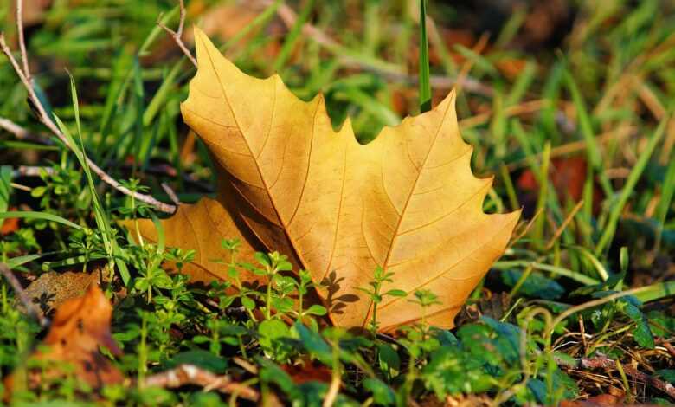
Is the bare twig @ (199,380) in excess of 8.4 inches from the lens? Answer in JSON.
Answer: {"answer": true}
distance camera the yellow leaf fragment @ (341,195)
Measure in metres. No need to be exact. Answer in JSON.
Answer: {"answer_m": 0.42}
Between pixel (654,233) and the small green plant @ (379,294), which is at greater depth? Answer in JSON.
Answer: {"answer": "pixel (654,233)"}
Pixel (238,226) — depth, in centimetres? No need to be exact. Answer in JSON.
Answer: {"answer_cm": 43}
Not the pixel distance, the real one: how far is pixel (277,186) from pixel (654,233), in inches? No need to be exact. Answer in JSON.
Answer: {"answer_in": 9}
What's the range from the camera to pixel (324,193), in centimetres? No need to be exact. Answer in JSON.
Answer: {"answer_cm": 42}
